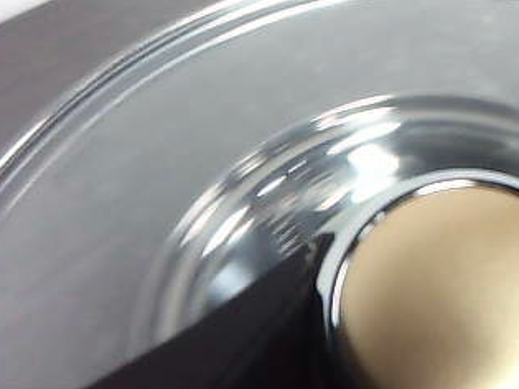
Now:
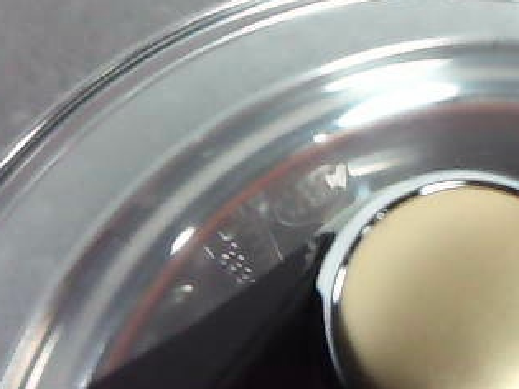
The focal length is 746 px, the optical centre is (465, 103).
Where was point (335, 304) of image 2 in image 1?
moved
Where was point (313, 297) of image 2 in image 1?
on the gripper
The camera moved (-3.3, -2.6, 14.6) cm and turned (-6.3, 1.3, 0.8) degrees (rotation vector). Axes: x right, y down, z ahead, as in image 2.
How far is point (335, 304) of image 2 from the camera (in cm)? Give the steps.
Match in image 1: it moved, so can't triangulate
Depth ≈ 10.6 cm
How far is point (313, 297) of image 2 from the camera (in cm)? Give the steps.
Match in image 1: it moves with the camera, so can't triangulate
Depth ≈ 11.6 cm
